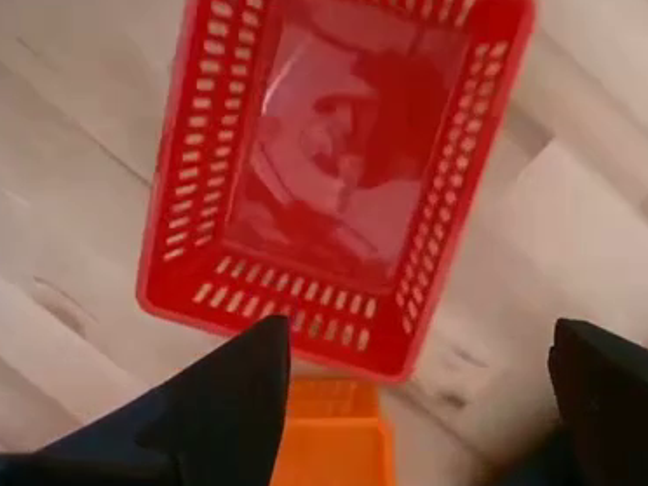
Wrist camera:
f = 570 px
L/R of the basket at [335, 148] w.r.t. gripper = Left.
TCP approach distance the basket at [335, 148] = 157 mm.
